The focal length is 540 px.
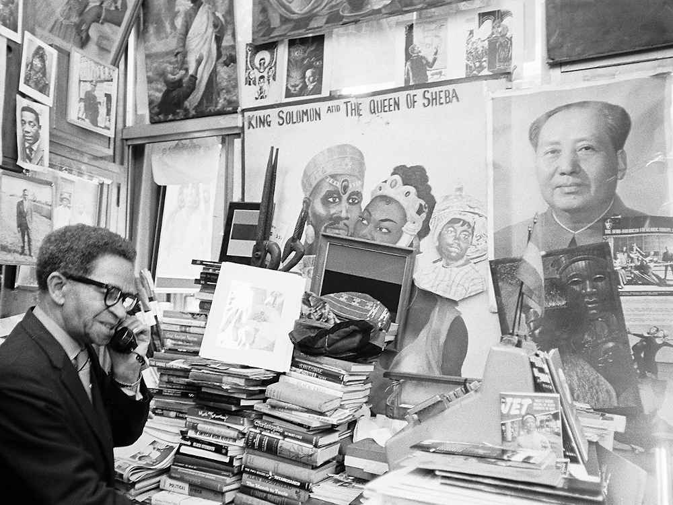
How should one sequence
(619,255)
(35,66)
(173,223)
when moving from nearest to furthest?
(619,255) → (35,66) → (173,223)

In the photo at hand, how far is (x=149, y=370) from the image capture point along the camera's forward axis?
2.10 meters

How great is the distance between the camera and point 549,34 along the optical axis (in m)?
2.09

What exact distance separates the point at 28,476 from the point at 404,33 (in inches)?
82.5

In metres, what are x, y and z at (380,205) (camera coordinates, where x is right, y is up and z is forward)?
(0.19, 0.20, 2.29)

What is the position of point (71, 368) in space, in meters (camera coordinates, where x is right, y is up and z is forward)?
(-0.70, -0.31, 1.41)

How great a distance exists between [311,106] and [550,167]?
1073 mm

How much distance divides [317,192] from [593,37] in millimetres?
1246

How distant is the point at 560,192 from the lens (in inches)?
79.4

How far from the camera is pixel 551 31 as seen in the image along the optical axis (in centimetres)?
209

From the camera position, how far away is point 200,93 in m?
2.73

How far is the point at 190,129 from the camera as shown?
2.75m

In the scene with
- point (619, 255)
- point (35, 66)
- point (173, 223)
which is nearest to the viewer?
point (619, 255)

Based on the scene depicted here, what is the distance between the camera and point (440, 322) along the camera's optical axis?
2166 millimetres

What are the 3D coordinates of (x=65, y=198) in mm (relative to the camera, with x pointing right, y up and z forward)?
(-1313, 259, 2596)

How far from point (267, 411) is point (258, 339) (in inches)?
11.1

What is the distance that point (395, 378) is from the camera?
2172mm

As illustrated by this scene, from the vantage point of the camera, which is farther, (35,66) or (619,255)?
(35,66)

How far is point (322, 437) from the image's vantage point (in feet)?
5.76

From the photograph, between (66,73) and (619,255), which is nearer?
(619,255)

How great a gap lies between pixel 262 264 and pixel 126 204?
120 cm

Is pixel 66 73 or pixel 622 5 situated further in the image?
pixel 66 73

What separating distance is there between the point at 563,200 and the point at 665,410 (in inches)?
31.5
